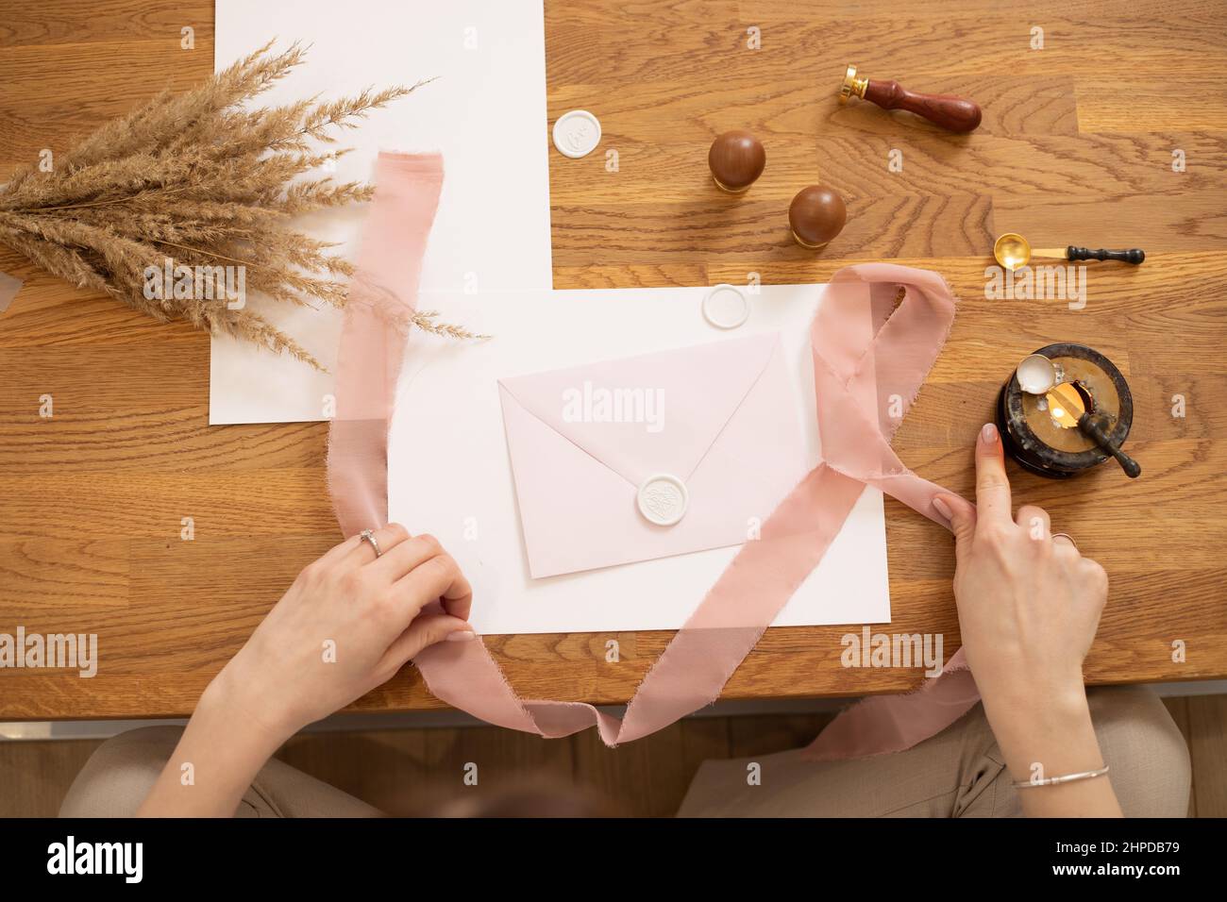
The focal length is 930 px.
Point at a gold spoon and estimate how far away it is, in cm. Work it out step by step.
Location: (1023, 253)
Edge pixels: (993, 249), (1145, 257)
Size in pixels = sqrt((1145 - 993)**2 + (257 - 249)**2) = 152 px
True size ~ 9.4 cm
Depth = focal length * true size / size in pixels = 930 * 9.4 / 152 = 57.5 cm
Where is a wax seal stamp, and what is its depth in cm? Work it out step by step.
Location: (912, 102)
Edge pixels: (843, 82), (980, 119)
Size in pixels = sqrt((980 - 843)**2 + (119 - 82)**2) = 142 px
True size ~ 8.7 cm
Depth = focal length * true size / size in pixels = 930 * 8.7 / 142 = 57.0 cm
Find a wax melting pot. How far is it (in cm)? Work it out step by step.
Location: (1067, 412)
Edge pixels: (997, 412), (1133, 412)
Size in pixels = 1133 - 997 = 136 px
True size ~ 7.9 cm
Depth = focal length * true size / size in pixels = 930 * 7.9 / 136 = 54.0 cm
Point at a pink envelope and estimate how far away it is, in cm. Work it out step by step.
Location: (650, 451)
Edge pixels: (515, 492), (796, 411)
Size in pixels = sqrt((796 - 515)**2 + (492 - 411)**2) = 292 px
True size ~ 17.6 cm
Depth = focal length * true size / size in pixels = 930 * 17.6 / 292 = 56.1 cm
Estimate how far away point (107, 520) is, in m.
0.552
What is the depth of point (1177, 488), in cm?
55.7
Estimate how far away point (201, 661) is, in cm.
54.0
